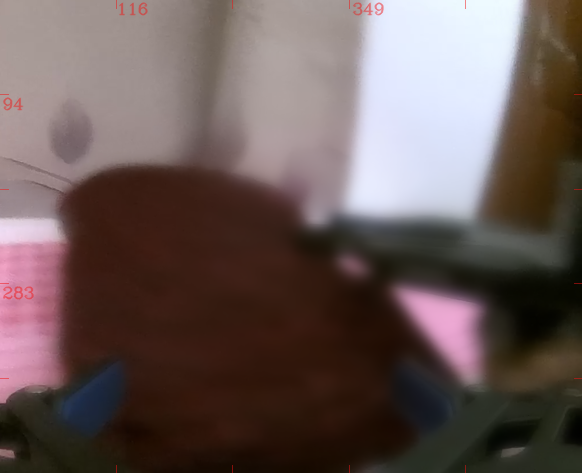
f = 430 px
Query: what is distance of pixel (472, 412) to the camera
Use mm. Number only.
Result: 81
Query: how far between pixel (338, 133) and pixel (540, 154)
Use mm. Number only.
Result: 672
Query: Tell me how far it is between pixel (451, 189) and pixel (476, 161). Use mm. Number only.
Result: 90
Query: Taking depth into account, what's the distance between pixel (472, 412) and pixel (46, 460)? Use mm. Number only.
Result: 88
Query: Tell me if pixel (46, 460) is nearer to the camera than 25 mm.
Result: No.
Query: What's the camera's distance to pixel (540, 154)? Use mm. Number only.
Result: 945
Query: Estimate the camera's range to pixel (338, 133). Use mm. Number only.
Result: 620
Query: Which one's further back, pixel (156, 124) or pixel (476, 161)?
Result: pixel (476, 161)
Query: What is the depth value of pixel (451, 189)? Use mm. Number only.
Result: 820
